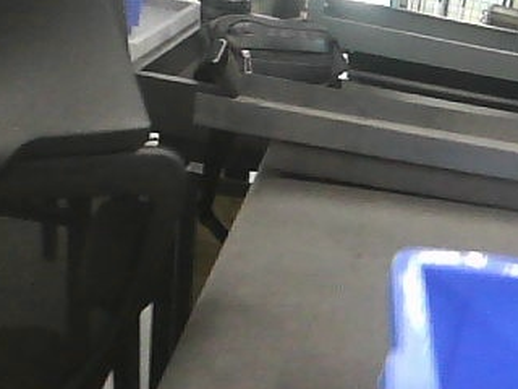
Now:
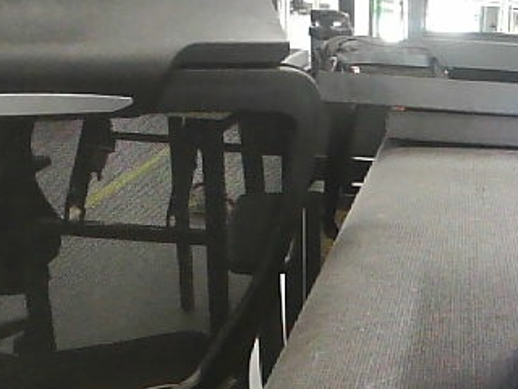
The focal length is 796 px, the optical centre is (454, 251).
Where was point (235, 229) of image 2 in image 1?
[82, 296]
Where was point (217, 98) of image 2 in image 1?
[64, 187]
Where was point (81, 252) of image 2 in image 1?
out of view
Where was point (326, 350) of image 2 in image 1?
out of view
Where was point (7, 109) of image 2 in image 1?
out of view
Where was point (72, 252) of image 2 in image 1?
out of view
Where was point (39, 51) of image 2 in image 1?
out of view
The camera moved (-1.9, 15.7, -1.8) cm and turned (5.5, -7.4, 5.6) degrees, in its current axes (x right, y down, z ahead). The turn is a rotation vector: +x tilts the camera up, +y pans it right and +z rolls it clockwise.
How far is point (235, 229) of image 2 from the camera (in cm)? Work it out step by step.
Match in image 1: (82, 296)
Lens distortion: small
Corrected for the turn = (82, 296) rotated by (-5.5, 7.4, -5.6) degrees = (207, 399)
Disparity in y = 399 - 229 = 170 px
Pixels from centre = 399 - 251 = 148 px
Depth = (focal length * move down - pixels from centre * move ahead) / disparity = (796 * 15.7 - 148 * (-1.8)) / 170 = (12497.2 - (-266.4)) / 170 = 12763.6 / 170 = 75.1 cm
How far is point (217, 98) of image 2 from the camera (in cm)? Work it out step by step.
Match in image 1: (64, 187)
Lens distortion: small
Corrected for the turn = (64, 187) rotated by (-5.5, 7.4, -5.6) degrees = (184, 296)
Disparity in y = 296 - 98 = 198 px
Pixels from centre = 296 - 251 = 45 px
Depth = (focal length * move down - pixels from centre * move ahead) / disparity = (796 * 15.7 - 45 * (-1.8)) / 198 = (12497.2 - (-81)) / 198 = 12578.2 / 198 = 63.5 cm
